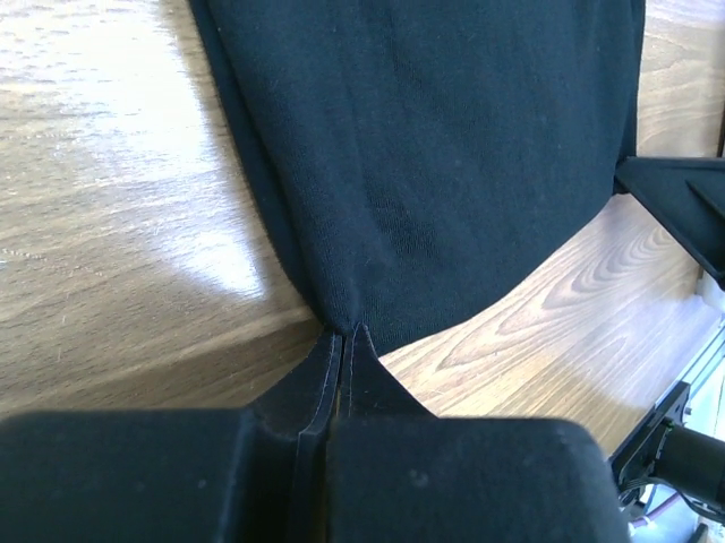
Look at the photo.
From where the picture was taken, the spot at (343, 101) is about 134mm away.
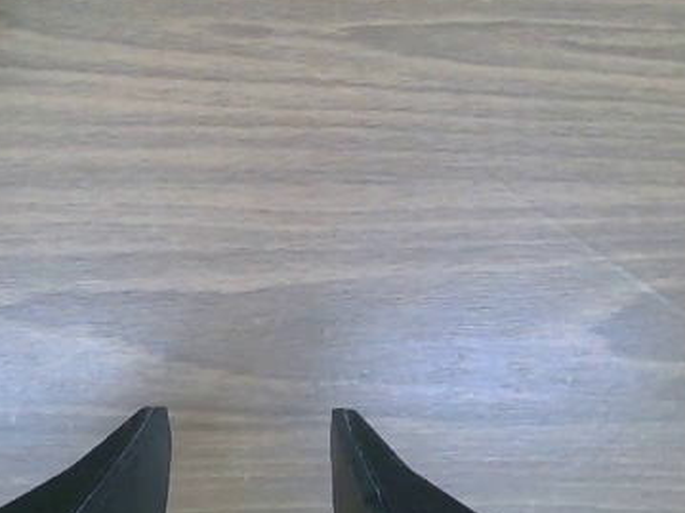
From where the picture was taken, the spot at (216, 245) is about 231mm away.
